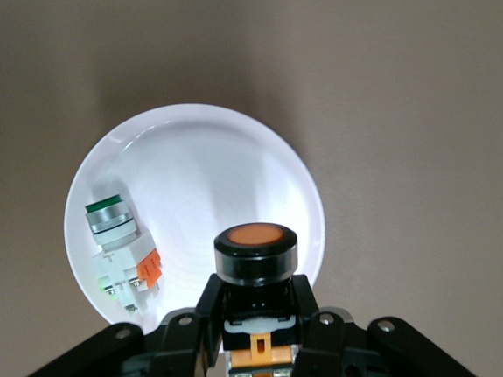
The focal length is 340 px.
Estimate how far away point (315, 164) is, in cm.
25.6
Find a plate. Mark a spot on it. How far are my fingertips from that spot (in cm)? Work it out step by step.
Where the fingertips would meet: pixel (259, 291), depth: about 16.4 cm
Plate: pixel (197, 171), depth: about 24.7 cm
Ahead = object depth - fingertip depth = 24.7 - 16.4 = 8.3 cm
Right of the fingertips: about -5.1 cm
Down from the fingertips: about -5.8 cm
Distance = sqrt(ahead^2 + right^2 + down^2) = sqrt(8.3^2 + (-5.1)^2 + (-5.8)^2) = 11.3 cm
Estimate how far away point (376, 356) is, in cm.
10.1
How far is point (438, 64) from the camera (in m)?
0.250
